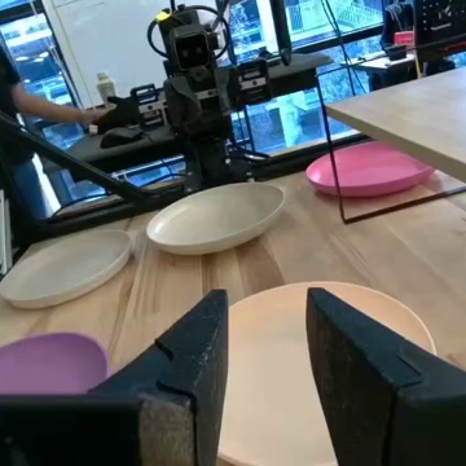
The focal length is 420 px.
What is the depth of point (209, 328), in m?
0.08
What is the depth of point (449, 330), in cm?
32.3
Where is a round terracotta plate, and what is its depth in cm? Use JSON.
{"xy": [275, 429], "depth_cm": 28.0}
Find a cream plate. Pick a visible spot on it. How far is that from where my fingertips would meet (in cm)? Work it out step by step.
Where the fingertips would meet: at (271, 306), depth ≈ 10.9 cm
Cream plate: at (216, 219), depth ≈ 64.0 cm
Ahead = object depth - fingertip depth = 64.0 - 10.9 = 53.1 cm
Right of the fingertips ≈ -3.1 cm
Down from the fingertips ≈ -4.1 cm
Straight-line distance = sqrt(ahead^2 + right^2 + down^2) = sqrt(53.1^2 + (-3.1)^2 + (-4.1)^2) = 53.3 cm
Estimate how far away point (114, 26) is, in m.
2.90
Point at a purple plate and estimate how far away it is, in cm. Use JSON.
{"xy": [53, 363], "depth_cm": 40.4}
